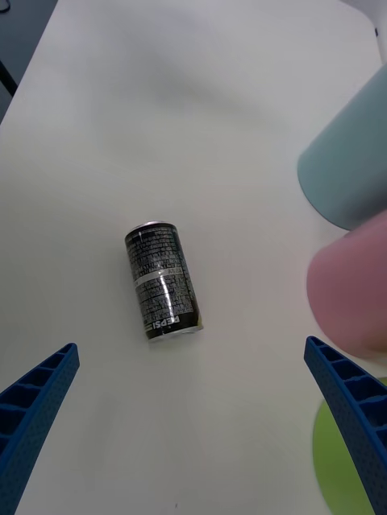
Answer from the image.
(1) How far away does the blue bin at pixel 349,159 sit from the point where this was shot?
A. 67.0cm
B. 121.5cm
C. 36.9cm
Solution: C. 36.9cm
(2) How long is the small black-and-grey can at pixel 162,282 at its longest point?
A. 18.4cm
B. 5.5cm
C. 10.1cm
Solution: C. 10.1cm
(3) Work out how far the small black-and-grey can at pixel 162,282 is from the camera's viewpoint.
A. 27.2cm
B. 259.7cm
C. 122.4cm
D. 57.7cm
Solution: A. 27.2cm
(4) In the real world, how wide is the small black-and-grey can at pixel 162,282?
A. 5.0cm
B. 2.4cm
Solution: A. 5.0cm
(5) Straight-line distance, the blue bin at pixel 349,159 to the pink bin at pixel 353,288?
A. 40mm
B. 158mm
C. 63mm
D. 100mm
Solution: B. 158mm
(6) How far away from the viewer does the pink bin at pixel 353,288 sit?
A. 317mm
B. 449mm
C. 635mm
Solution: A. 317mm
